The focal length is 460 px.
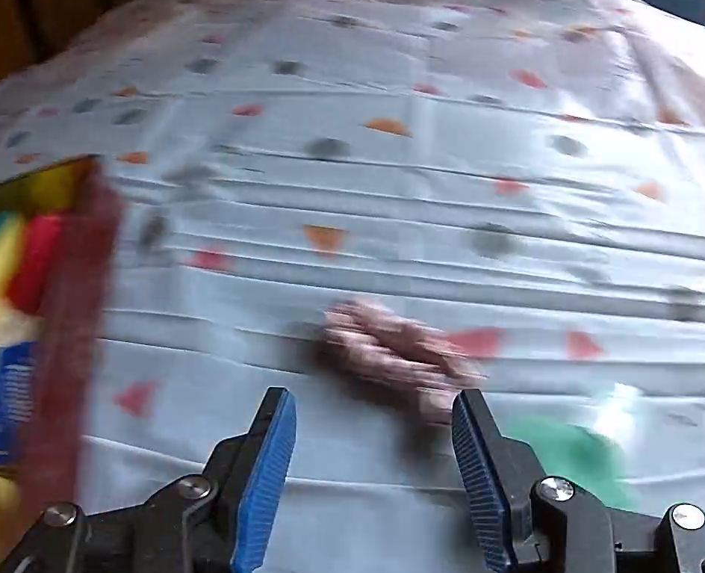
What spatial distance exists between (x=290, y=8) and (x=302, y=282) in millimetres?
432

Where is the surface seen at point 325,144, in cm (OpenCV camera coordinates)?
(-2.2, -11.0, 34.4)

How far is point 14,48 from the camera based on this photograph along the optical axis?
849 millimetres

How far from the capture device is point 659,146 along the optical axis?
0.339 m

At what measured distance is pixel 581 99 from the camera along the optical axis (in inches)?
15.33

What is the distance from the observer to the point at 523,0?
1.822 feet

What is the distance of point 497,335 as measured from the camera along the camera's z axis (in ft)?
0.776

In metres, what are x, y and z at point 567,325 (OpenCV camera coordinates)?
(0.120, 0.022, 0.238)

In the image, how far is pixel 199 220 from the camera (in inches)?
11.63

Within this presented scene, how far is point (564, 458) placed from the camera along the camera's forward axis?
16.3 centimetres

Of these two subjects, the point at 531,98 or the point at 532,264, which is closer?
the point at 532,264

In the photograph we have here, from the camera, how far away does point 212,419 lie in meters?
0.210

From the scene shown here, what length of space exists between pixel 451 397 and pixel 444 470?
0.112ft

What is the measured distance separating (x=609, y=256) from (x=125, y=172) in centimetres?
36.9

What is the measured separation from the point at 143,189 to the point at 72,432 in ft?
0.660

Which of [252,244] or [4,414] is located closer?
[4,414]

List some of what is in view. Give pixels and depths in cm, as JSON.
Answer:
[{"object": "white tablecloth", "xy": [450, 131], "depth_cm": 35.2}, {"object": "pink-brown scrunchie", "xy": [398, 348], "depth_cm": 22.1}]

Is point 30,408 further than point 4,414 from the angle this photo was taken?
No
